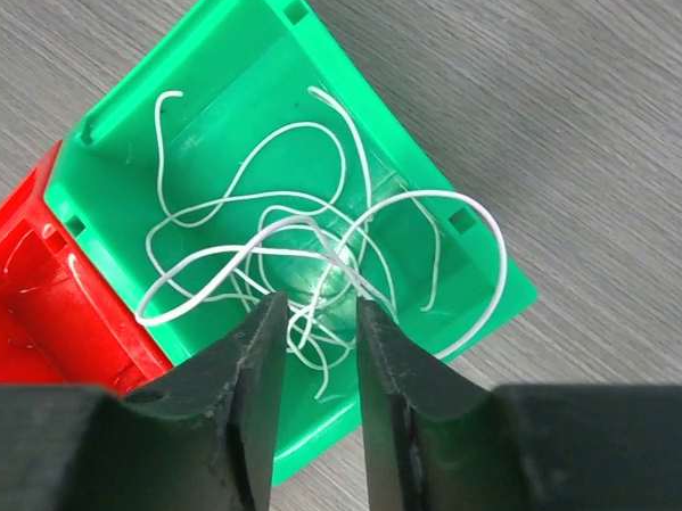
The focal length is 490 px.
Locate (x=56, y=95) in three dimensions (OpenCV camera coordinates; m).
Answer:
(-0.156, -0.088, 0.263)

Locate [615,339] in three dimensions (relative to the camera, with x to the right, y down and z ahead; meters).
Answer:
(0.130, 0.040, 0.236)

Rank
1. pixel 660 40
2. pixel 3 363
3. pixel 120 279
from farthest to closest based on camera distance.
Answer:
pixel 3 363 → pixel 660 40 → pixel 120 279

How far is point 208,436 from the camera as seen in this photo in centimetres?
5.4

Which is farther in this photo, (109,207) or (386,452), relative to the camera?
(109,207)

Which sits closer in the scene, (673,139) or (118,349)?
(673,139)

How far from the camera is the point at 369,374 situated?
0.326ft

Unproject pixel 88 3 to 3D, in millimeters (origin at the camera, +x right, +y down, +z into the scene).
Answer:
(-134, -134, 255)

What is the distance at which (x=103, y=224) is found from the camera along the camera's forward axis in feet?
0.616

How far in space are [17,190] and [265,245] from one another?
0.121 meters

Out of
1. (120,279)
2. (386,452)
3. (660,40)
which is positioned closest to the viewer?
(386,452)

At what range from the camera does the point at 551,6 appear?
8.77 inches

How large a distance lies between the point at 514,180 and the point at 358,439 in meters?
0.154

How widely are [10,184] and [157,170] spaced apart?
96mm

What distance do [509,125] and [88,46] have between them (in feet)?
0.728

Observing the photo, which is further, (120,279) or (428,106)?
(428,106)

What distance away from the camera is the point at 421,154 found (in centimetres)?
16.2

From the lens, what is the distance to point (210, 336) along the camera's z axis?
0.198 meters

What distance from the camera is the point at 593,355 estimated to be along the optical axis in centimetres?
23.8

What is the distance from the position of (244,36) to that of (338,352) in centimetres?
15.2

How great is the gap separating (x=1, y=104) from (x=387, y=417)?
30.0 centimetres

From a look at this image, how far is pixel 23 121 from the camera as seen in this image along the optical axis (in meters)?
0.268

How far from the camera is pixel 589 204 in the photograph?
0.230m
